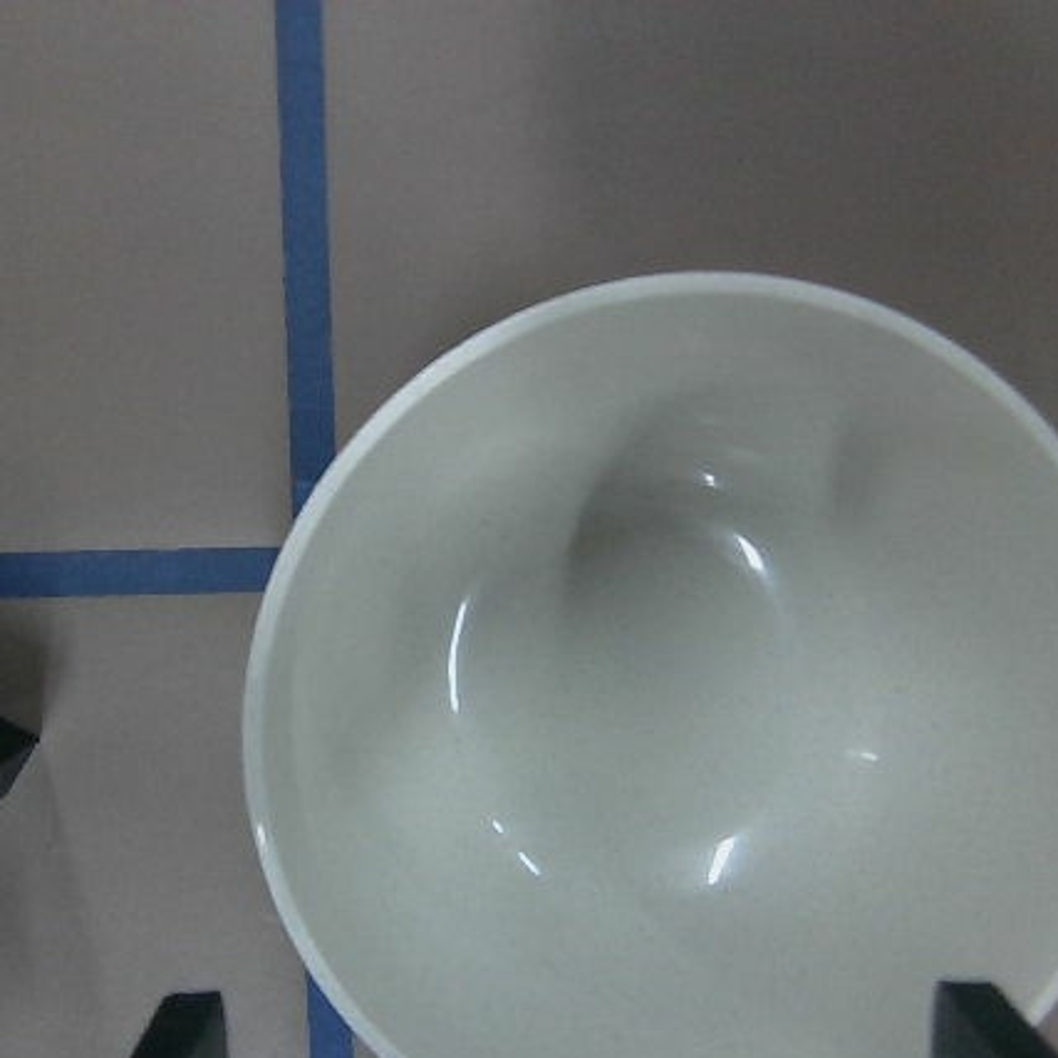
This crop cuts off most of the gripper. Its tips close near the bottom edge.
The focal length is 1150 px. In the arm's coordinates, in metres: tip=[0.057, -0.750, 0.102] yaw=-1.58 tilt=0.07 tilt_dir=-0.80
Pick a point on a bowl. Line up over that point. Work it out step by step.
Bowl: pixel (699, 692)
Where the gripper would land: (523, 835)
Error right in the picture ≈ 0.041 m
Error up in the picture ≈ 0.029 m
Picture right, in the arm's axes = (cos(yaw), sin(yaw)) = (cos(-1.58), sin(-1.58)) = (-0.009, -1.000)
Picture up, in the arm's axes = (-sin(yaw), cos(yaw)) = (1.000, -0.009)
Move = error right × picture right + error up × picture up = 0.041 × (-0.009, -1.000) + 0.029 × (1.000, -0.009) = (0.029, -0.041) m
Target = tip + move = (0.057, -0.750) + (0.029, -0.041) = (0.086, -0.791) m
Distance to move = √(0.029² + (-0.041)²) = 0.050 m
Lined up to begin with (within 0.02 m)? 0.050 ≥ 0.02, so no
